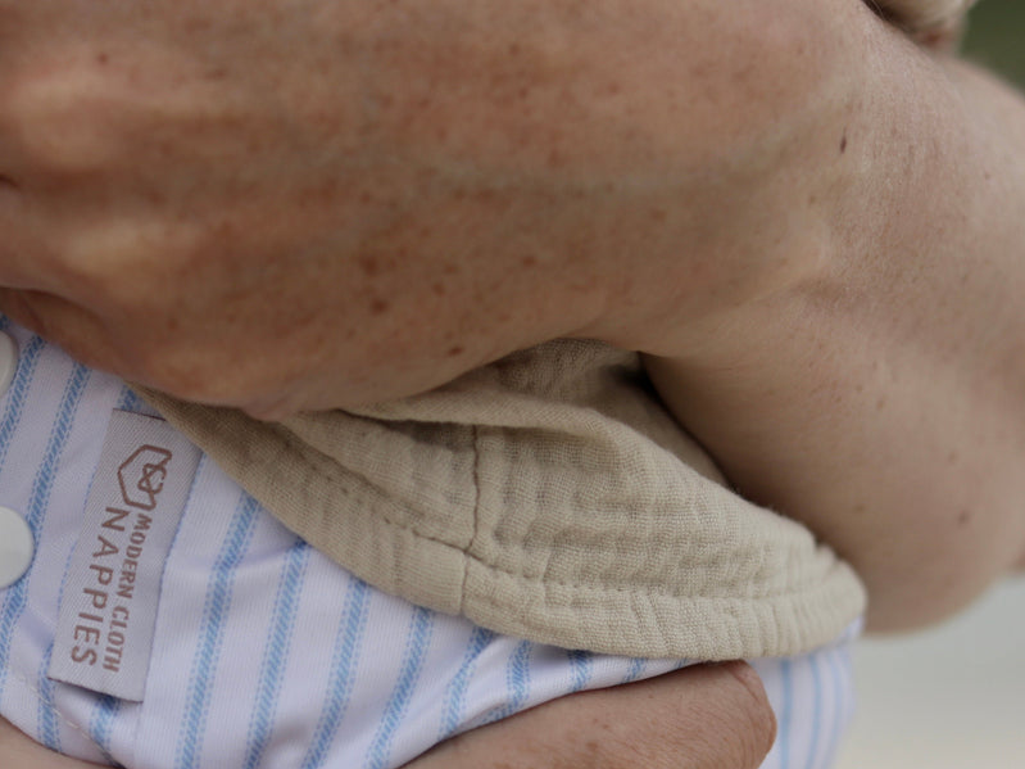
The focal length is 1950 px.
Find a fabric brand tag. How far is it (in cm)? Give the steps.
Location: (123, 556)
Opposite edges: (91, 688), (154, 417)
Span in pixels = sqrt((154 - 91)^2 + (688 - 417)^2) = 278 px
True span ≈ 4.0 cm
Distance from the camera = focal length * true span / span in pixels = 1950 * 4.0 / 278 = 28.1 cm
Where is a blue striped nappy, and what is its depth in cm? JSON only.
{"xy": [230, 620], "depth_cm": 28.0}
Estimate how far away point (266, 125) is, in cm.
23.1
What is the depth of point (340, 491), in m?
0.274
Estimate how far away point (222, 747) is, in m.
0.277
